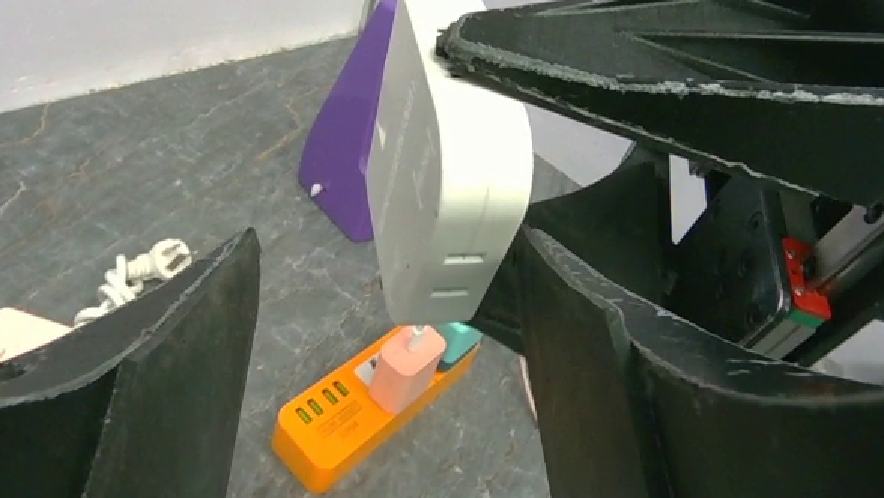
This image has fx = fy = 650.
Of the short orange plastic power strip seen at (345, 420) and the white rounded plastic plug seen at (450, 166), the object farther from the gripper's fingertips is the short orange plastic power strip.
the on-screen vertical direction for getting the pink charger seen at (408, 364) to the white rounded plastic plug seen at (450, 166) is up
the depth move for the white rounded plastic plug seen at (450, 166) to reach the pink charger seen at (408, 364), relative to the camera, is farther
